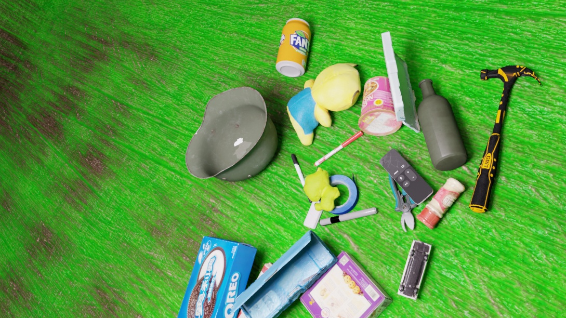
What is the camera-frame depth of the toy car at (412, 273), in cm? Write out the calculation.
Edges: (422, 241), (406, 297)
Real span across the view ≈ 11.4 cm
Span in the image = √((422 − 406)² + (297 − 241)²) = 58 px
Focal length ≈ 480 px
Distance from the camera = focal length × real span / span in the image = 480 × 11.4 / 58 = 94.3 cm
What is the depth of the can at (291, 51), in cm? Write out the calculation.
Edges: (299, 18), (288, 76)
Real span across the view ≈ 16.0 cm
Span in the image = √((299 − 288)² + (76 − 18)²) = 59 px
Distance from the camera = focal length × real span / span in the image = 480 × 16.0 / 59 = 130.2 cm
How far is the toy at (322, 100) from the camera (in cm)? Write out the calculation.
Edges: (292, 125), (356, 64)
Real span across the view ≈ 21.7 cm
Span in the image = √((356 − 292)² + (125 − 64)²) = 88 px
Distance from the camera = focal length × real span / span in the image = 480 × 21.7 / 88 = 118.4 cm
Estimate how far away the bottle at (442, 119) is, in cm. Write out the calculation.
Edges: (423, 80), (453, 169)
Real span across the view ≈ 19.9 cm
Span in the image = √((453 − 423)² + (169 − 80)²) = 94 px
Distance from the camera = focal length × real span / span in the image = 480 × 19.9 / 94 = 101.6 cm
